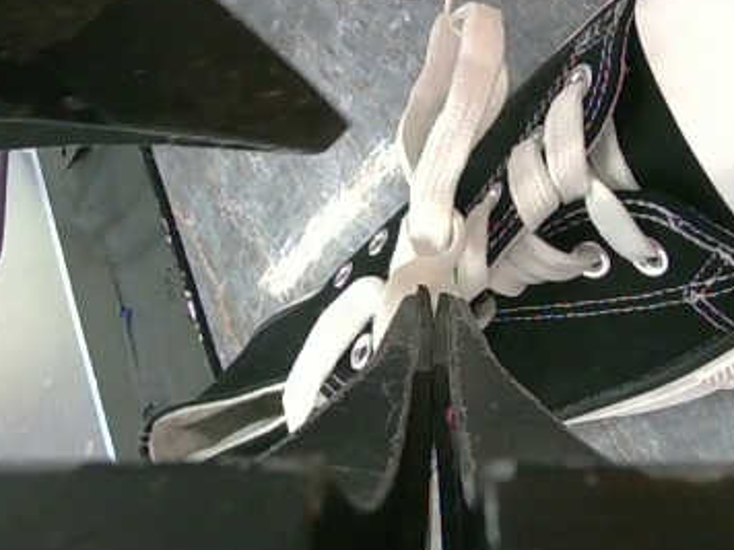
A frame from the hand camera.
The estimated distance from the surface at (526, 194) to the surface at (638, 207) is 2.4 centimetres.
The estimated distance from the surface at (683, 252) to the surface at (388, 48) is 15.4 centimetres.
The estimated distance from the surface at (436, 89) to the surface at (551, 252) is 4.5 centimetres.
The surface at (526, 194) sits 17.3 centimetres from the camera.
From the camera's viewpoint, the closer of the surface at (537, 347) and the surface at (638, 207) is the surface at (638, 207).
